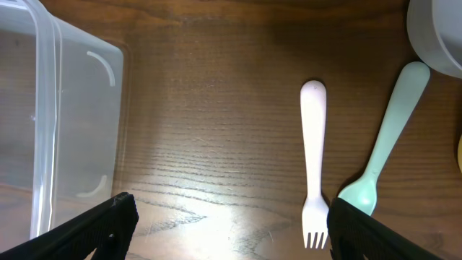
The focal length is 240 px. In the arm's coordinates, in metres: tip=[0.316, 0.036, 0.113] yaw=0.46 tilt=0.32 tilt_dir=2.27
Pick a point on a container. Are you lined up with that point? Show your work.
Container: at (66, 109)
Where the gripper would land: (239, 149)
Error right in the image ≈ -0.149 m
Error up in the image ≈ 0.038 m
Image right, in the arm's axes = (cos(yaw), sin(yaw)) = (cos(0.46), sin(0.46)) = (0.896, 0.444)
Image up, in the arm's axes = (-sin(yaw), cos(yaw)) = (-0.444, 0.896)
Move = error right × image right + error up × image up = -0.149 × (0.896, 0.444) + 0.038 × (-0.444, 0.896) = (-0.150, -0.032) m
Target = tip + move = (0.316, 0.036) + (-0.150, -0.032) = (0.166, 0.004) m
Length of the move = √((-0.150)² + (-0.032)²) = 0.153 m
Lined up (within 0.02 m)? 0.153 ≥ 0.02, so no
